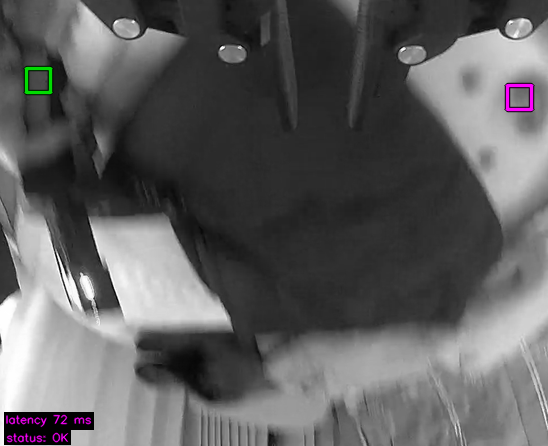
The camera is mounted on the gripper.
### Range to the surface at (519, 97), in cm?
It's roughly 23.4 cm from the lens.

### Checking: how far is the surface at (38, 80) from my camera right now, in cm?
Close to 22.3 cm.

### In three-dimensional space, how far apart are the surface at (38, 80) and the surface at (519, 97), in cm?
approx 40.6 cm

